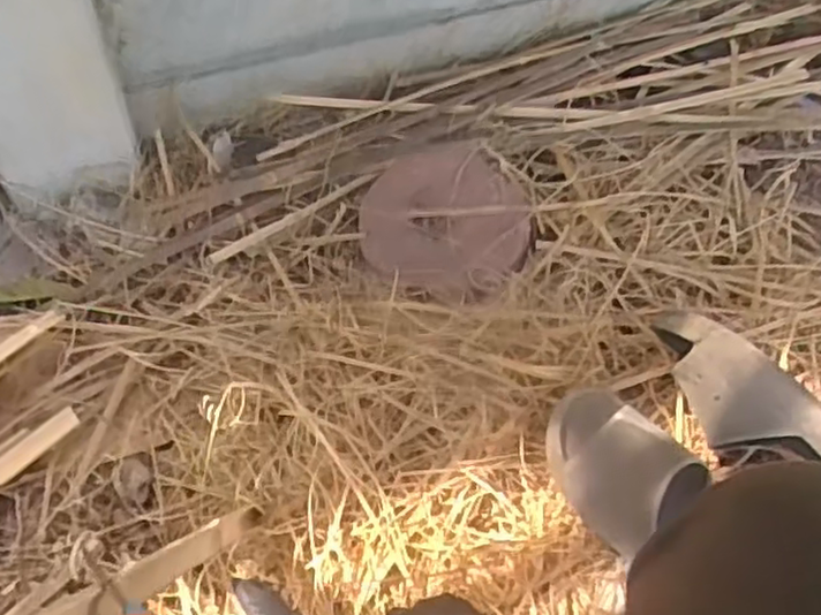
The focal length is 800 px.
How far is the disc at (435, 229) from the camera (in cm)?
99.9
